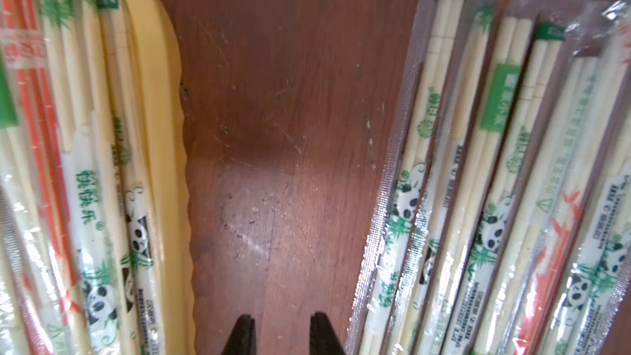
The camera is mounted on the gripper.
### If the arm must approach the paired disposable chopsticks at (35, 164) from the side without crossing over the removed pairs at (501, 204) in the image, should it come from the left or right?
Left.

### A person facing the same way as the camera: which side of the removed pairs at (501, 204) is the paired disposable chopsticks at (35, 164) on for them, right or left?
Left.

